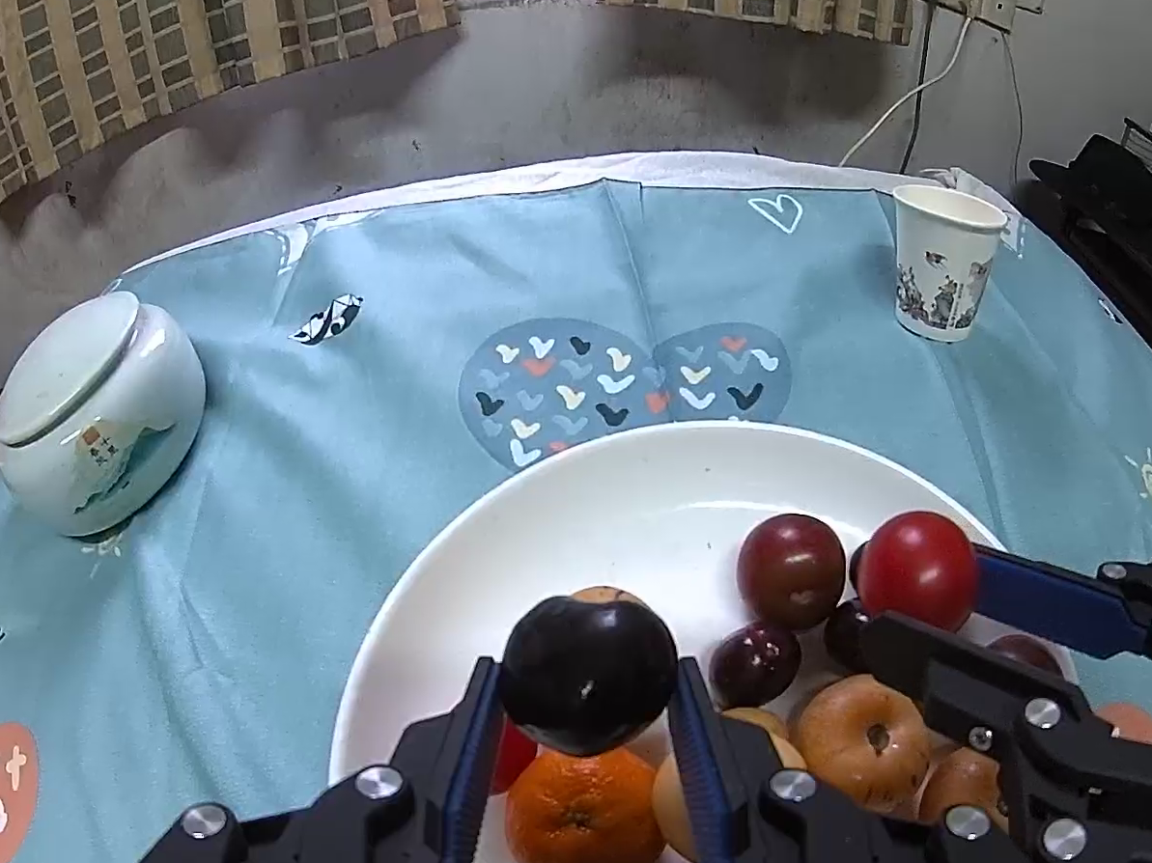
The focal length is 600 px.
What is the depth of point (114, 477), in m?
0.219
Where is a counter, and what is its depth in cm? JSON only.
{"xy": [274, 487], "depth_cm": 25.3}
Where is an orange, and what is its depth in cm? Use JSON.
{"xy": [583, 821], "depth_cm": 13.7}
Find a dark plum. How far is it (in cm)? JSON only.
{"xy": [588, 675], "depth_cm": 10.4}
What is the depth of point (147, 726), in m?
0.186
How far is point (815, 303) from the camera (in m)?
0.317
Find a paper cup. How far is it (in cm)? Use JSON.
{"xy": [946, 264], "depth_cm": 26.4}
